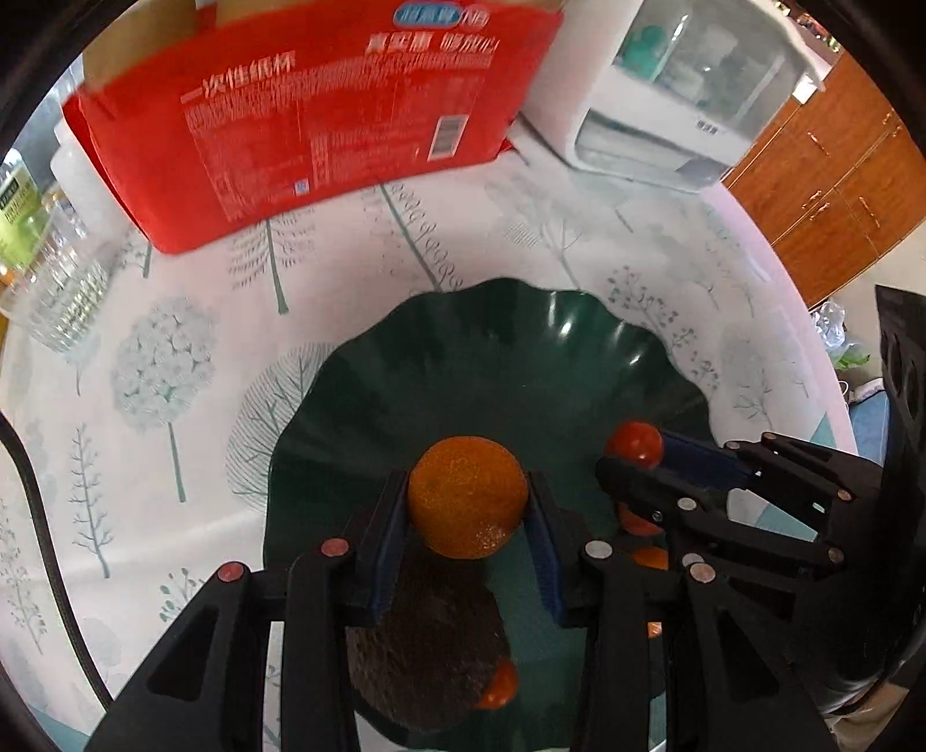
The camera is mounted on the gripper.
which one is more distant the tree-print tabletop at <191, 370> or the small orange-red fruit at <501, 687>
the tree-print tabletop
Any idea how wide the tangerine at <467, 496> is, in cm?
~3.7 cm
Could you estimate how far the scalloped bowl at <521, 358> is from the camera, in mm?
~176 mm
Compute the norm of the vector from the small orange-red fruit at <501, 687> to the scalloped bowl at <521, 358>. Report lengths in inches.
~6.1 in
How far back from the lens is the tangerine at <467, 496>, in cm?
~9.7 cm
